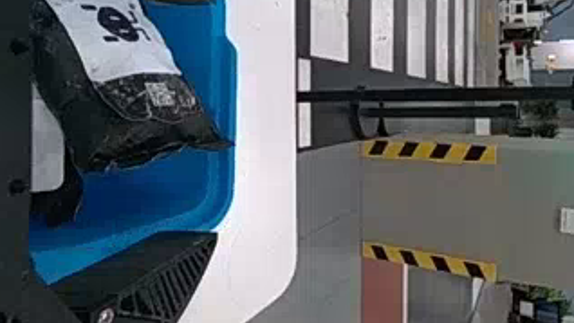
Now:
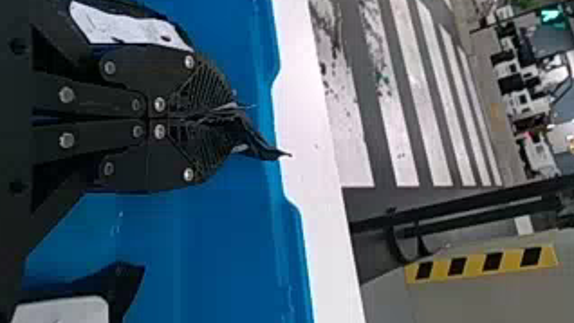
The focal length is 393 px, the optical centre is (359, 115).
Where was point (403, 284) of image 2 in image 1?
[357, 155]
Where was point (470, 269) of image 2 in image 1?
[419, 154]
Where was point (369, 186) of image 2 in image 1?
[342, 61]
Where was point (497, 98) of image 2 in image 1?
[494, 2]
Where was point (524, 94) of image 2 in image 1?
[522, 4]
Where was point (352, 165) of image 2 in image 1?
[330, 37]
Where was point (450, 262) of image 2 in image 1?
[403, 145]
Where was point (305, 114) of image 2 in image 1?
out of view
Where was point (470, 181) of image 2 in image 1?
[443, 78]
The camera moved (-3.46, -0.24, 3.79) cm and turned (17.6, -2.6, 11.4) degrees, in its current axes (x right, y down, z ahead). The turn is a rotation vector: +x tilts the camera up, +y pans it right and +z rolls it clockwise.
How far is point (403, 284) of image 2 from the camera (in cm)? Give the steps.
Same point in image 1: (357, 155)
Lens distortion: small
Without the rotation = (357, 155) rotated by (-17.6, 2.6, -11.4) degrees = (397, 282)
Parallax in x = 397 - 403 = -6 px, too small to triangulate
Estimated depth ≈ 214.2 cm
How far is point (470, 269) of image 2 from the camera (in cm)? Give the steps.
Same point in image 1: (419, 154)
Lens distortion: small
Without the rotation = (419, 154) rotated by (-17.6, 2.6, -11.4) degrees = (463, 268)
Parallax in x = 463 - 470 = -7 px, too small to triangulate
Estimated depth ≈ 202.1 cm
